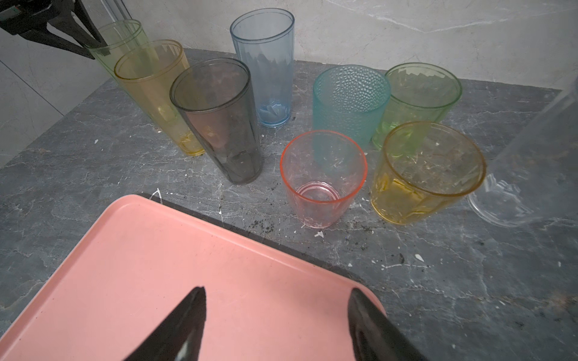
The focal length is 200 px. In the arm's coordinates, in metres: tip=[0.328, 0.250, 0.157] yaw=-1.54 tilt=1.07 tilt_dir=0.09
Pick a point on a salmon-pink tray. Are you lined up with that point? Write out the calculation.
Salmon-pink tray: at (149, 252)
Where the gripper would land if lowered vertically: (288, 313)
Gap right in the picture ≈ -0.179 m
Gap up in the picture ≈ 0.066 m
Picture right, in the arm's axes = (cos(yaw), sin(yaw)) = (cos(-1.54), sin(-1.54)) = (0.031, -1.000)
Picture up, in the arm's axes = (-sin(yaw), cos(yaw)) = (1.000, 0.031)
Move = gap right × picture right + gap up × picture up = -0.179 × (0.031, -1.000) + 0.066 × (1.000, 0.031) = (0.060, 0.181) m
New position = tip + move = (0.328, 0.250) + (0.060, 0.181) = (0.388, 0.431) m
Length of the move = √(0.060² + 0.181²) = 0.191 m
Lined up (within 0.02 m)? 0.191 ≥ 0.02, so no
